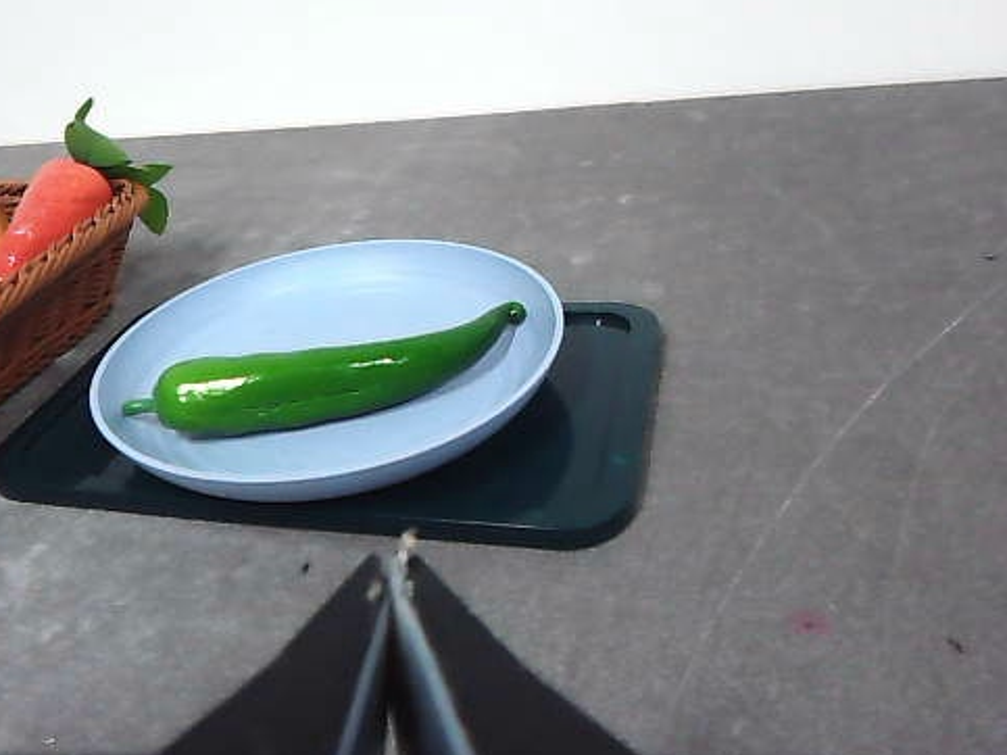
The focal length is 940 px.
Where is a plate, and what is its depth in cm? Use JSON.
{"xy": [363, 290], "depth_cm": 46.7}
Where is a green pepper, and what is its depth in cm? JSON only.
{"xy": [224, 395], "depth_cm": 36.9}
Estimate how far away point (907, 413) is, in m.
0.344
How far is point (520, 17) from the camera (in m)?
0.696
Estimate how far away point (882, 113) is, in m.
0.607
